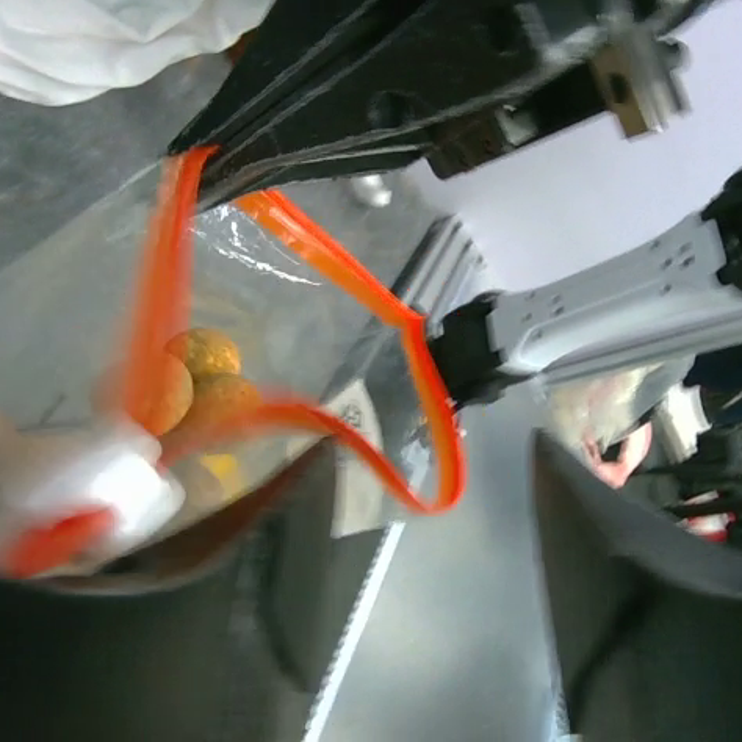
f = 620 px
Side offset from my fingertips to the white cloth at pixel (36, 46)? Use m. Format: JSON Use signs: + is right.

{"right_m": -0.250}

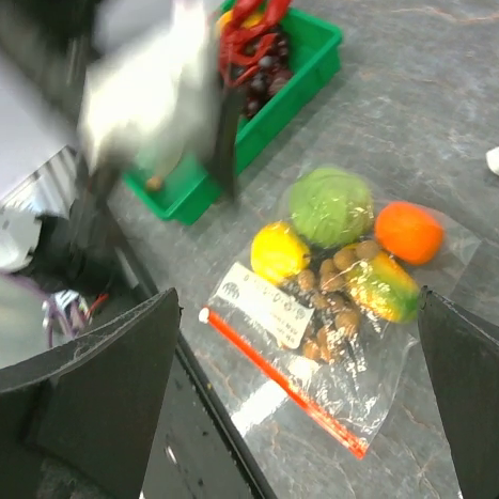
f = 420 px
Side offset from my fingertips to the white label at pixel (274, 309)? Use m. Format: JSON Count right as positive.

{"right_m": -0.030}

